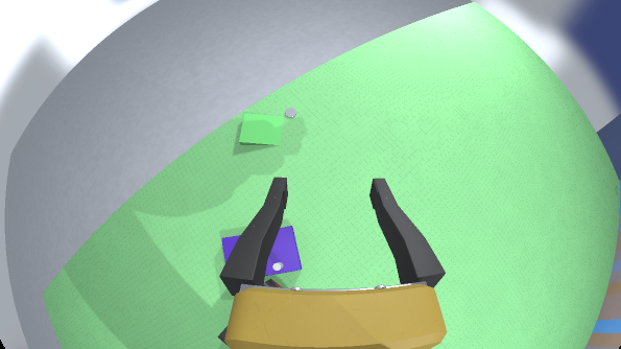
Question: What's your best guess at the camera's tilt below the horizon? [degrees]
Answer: 70 deg

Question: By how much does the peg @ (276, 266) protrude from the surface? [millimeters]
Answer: 21 mm

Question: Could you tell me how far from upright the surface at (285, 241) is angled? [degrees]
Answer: 90 deg

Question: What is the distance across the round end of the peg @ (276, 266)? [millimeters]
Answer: 9 mm

